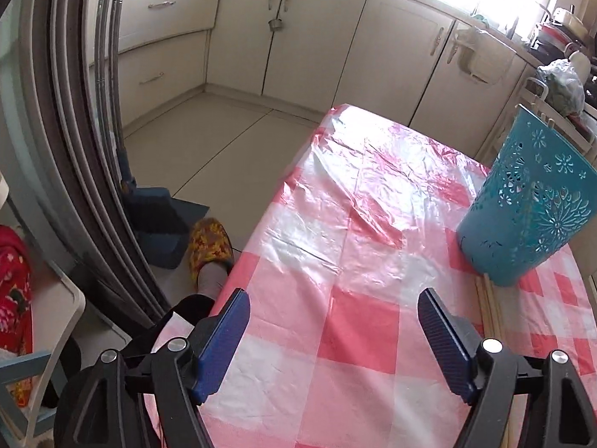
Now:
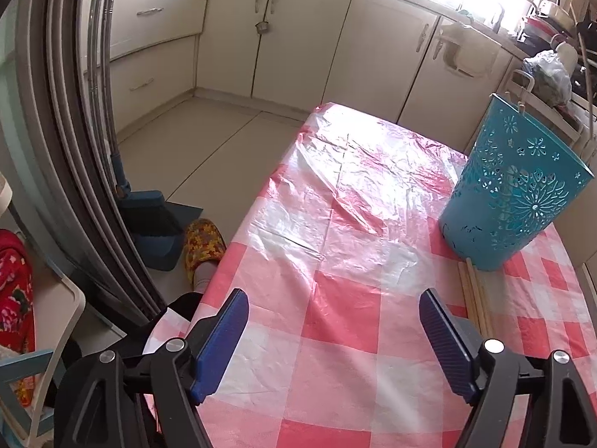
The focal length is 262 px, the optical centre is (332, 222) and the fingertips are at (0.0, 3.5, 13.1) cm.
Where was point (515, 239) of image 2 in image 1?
[535, 256]
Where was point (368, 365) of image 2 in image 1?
[385, 387]
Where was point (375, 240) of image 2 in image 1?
[394, 253]
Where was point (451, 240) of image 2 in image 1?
[470, 254]
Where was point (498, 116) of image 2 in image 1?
[526, 129]
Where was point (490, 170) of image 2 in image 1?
[514, 185]
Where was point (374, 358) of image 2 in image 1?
[392, 379]
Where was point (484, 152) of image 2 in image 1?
[510, 165]
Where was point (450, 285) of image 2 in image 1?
[467, 301]
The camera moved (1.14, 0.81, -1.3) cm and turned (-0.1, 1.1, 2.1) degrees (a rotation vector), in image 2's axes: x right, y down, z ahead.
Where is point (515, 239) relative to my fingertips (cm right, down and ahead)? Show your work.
In image 1: (535, 256)
Lens distortion: too large to triangulate
Depth ≈ 21.0 cm
Right of the camera ≈ 17.9 cm
Down from the camera ≈ 1.7 cm
From the fingertips = (right, down, depth) − fingertips = (17.9, 1.7, 21.0) − (0.0, 3.5, 13.1) = (17.9, -1.8, 7.9) cm
Between the fingers? no
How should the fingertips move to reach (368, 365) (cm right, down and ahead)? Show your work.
In image 1: (385, 387)
Lens distortion: too large to triangulate
Depth ≈ 15.5 cm
Right of the camera ≈ 2.4 cm
Down from the camera ≈ 9.5 cm
From the fingertips = (right, down, depth) − fingertips = (2.4, 9.5, 15.5) − (0.0, 3.5, 13.1) = (2.4, 6.0, 2.4) cm
Between the fingers? no
